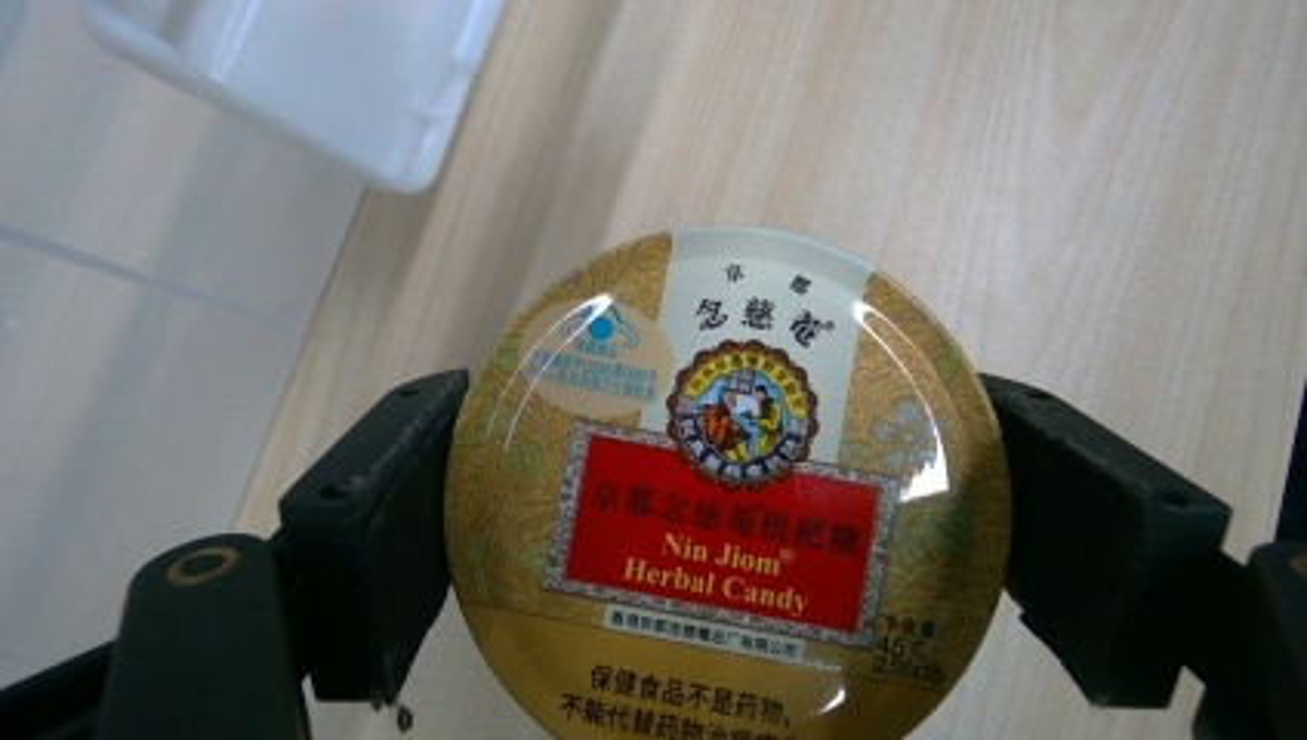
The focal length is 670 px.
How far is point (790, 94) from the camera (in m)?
0.17
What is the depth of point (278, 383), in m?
0.16
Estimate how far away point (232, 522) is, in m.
0.16
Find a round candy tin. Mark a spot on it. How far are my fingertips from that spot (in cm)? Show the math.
Where the fingertips would meet: pixel (710, 414), depth ≈ 11.4 cm
Round candy tin: pixel (729, 525), depth ≈ 7.7 cm
Forward = object depth − fingertip depth = 7.7 − 11.4 = -3.7 cm
Right of the fingertips ≈ -0.1 cm
Down from the fingertips ≈ 1.0 cm
Total distance = √(forward² + right² + down²) = √((-3.7)² + (-0.1)² + 1.0²) = 3.8 cm
